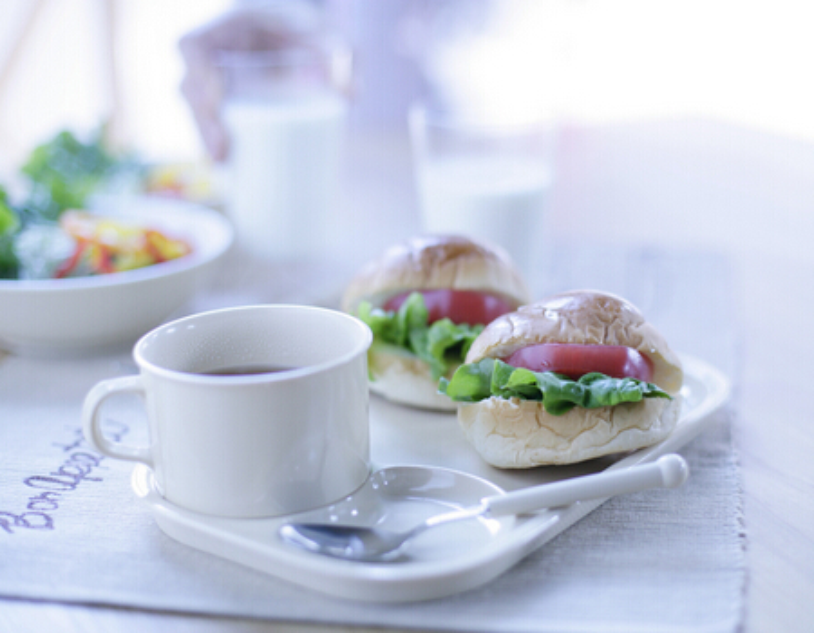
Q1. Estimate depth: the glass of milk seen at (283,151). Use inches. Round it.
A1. Depth: 33 in.

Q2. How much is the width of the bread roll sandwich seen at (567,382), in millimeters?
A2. I'd put it at 91 mm.

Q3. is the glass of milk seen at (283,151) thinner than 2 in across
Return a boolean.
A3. false

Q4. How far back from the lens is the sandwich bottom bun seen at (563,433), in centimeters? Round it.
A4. 50 cm.

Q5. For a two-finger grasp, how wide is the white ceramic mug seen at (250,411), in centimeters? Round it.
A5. About 10 cm, judging by the image.

